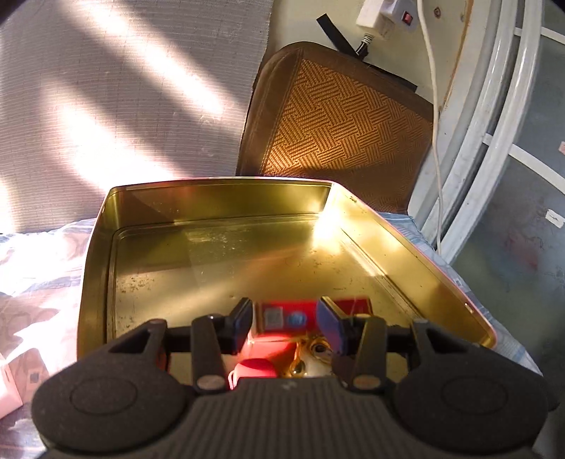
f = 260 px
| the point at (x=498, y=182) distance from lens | 14.2 inches |
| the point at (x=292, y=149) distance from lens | 12.8 inches |
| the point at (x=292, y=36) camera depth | 9.6 inches |
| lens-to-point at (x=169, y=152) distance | 10.8 inches |
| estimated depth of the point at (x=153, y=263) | 10.0 inches |
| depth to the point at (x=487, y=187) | 14.6 inches |
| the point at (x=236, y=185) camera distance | 12.5 inches |
